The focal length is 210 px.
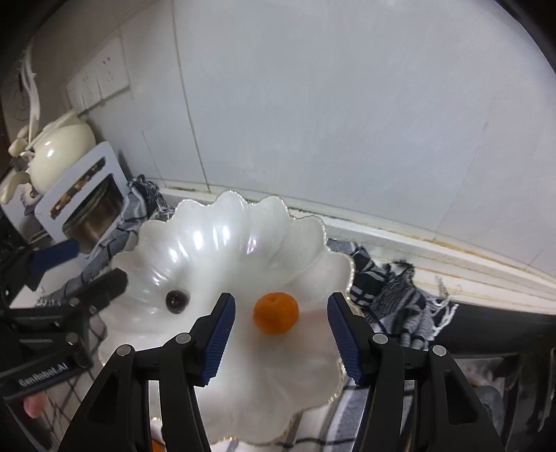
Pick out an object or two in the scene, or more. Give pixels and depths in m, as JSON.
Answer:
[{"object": "checked dark-and-white cloth", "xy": [393, 296], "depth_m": 0.211}, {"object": "white scalloped bowl", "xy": [243, 243], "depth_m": 0.282}, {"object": "dark cherry", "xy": [177, 301], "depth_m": 0.222}]

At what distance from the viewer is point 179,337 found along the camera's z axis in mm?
74

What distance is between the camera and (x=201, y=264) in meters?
0.274

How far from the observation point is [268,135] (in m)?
0.221

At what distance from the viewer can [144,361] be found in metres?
0.061

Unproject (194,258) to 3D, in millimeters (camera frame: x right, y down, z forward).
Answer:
(-117, 27, 273)

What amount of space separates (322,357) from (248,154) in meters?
0.240

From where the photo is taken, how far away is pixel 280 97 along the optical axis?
18.1cm

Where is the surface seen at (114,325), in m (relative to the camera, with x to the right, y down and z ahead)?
(-0.188, 0.097, 0.172)

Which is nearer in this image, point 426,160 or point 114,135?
point 426,160

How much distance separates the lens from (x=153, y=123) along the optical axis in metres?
0.243

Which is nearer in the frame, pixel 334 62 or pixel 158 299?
pixel 334 62

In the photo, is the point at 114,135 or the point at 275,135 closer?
the point at 275,135

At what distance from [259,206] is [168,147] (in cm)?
17.4

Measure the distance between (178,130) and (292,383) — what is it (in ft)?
1.092

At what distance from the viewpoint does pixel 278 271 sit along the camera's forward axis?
0.876 feet

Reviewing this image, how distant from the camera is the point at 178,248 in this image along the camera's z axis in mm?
267

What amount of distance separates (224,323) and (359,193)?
213 mm
